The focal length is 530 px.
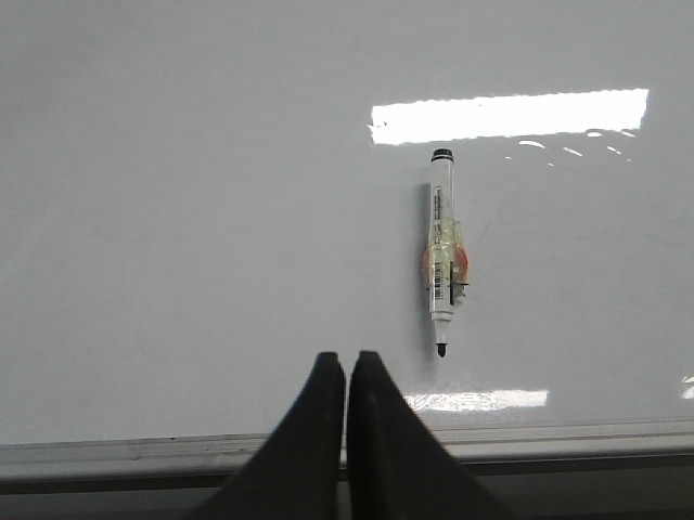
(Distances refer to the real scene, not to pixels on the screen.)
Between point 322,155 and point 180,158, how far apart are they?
10.0cm

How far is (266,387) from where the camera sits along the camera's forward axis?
32.5 cm

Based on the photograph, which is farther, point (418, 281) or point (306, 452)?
point (418, 281)

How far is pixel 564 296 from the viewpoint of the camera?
1.157 feet

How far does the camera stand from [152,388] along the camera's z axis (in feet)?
1.057

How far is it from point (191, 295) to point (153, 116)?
13.9 cm

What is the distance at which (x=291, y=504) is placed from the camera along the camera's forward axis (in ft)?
0.208

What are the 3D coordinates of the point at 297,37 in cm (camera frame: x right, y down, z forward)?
(-3.9, -15.6, 41.7)

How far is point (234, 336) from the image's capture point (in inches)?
13.19

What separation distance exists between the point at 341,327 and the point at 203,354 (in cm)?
8.6

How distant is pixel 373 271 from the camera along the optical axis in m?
0.354

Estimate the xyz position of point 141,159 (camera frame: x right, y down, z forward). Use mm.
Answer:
(-144, -55, 376)

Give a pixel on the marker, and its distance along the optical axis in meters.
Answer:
(440,250), 0.337 meters

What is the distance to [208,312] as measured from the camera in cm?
34.0

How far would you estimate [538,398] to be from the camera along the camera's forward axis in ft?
1.082

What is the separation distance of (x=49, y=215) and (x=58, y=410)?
0.127 meters

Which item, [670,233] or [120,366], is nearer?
[120,366]

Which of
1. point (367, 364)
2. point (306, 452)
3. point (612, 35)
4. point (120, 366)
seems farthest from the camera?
point (612, 35)
